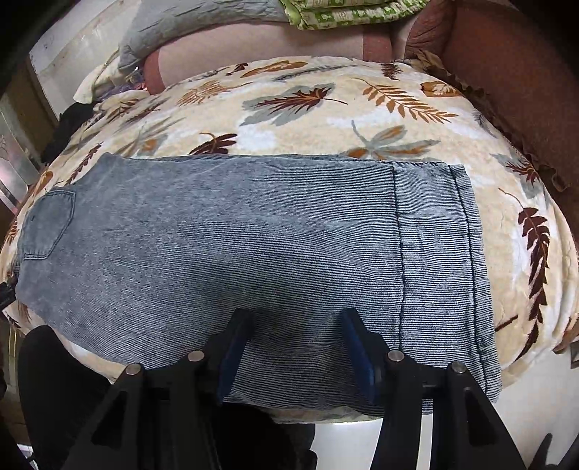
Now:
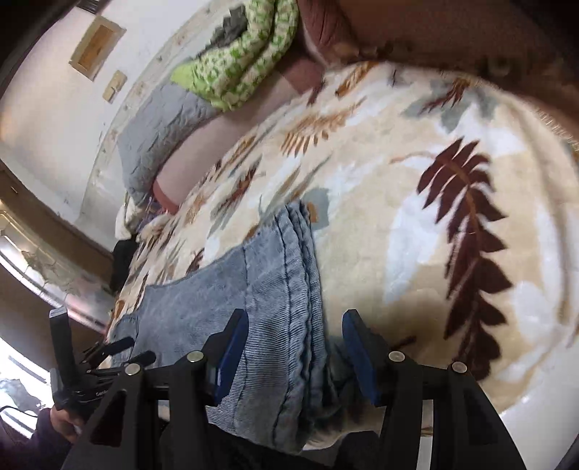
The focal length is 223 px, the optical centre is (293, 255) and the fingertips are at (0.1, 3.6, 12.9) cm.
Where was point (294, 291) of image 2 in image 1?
[475, 250]
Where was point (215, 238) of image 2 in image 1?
[263, 130]
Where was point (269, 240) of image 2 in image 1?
[428, 183]
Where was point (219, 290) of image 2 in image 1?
[325, 198]
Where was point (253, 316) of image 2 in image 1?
[417, 257]
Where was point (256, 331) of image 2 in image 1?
[423, 276]
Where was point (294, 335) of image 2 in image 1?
[480, 292]
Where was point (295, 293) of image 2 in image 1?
[477, 253]
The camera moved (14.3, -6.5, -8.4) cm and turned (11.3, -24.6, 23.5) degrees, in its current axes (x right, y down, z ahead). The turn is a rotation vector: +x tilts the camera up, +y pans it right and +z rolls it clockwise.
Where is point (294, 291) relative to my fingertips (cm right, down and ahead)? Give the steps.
Same point in image 1: (475, 250)
Lens distortion: too large to triangulate
Depth by eye ~ 13.8 cm
Right of the camera = (x - centre x) * depth / focal length = (294 - 293) * 13.8 / 223 = 0.1 cm
Down from the camera = (y - centre y) * depth / focal length = (291 - 255) * 13.8 / 223 = 2.2 cm
Offset = (right, down, depth) - fingertips = (0.1, 2.2, 13.8) - (0.1, 3.6, 12.9) = (0.0, -1.4, 0.9) cm
Between the fingers? maybe
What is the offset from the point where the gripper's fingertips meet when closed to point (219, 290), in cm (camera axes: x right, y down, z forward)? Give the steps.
Same point in image 1: (325, 198)
Lens distortion: small
With the camera's turn undone = (325, 198) rotated by (-11.3, 24.6, -23.5) degrees = (409, 208)
Shift in x = 409 - 219 = 190 px
Pixels from centre = 409 - 293 = 116 px
Depth = (focal length * move right - pixels from centre * move ahead) / shift = (223 * 14.3 - 116 * (-8.4)) / 190 = (3188.9 - (-974.4)) / 190 = 4163.3 / 190 = 21.9 cm
Right of the camera ~ -7.6 cm
Down from the camera ~ 3.6 cm
Offset = (right, down, depth) - fingertips = (-7.6, 3.6, 21.9) - (0.1, 3.6, 12.9) = (-7.7, 0.0, 9.0) cm
Between the fingers? no
